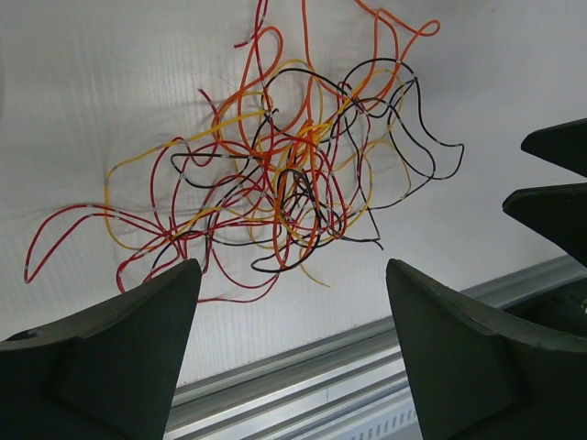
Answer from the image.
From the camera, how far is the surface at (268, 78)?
The depth of the surface at (268, 78) is 0.218 m.
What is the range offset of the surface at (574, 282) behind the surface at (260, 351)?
The difference in camera distance, the surface at (574, 282) minus the surface at (260, 351), is 0.178 m.
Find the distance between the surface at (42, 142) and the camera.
In camera coordinates, the surface at (42, 142) has a depth of 0.181 m.
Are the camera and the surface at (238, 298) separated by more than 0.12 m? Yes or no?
Yes
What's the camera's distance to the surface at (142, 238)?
The camera is separated from the surface at (142, 238) by 0.219 m.
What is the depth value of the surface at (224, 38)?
From where the picture was taken, the surface at (224, 38) is about 0.201 m away.
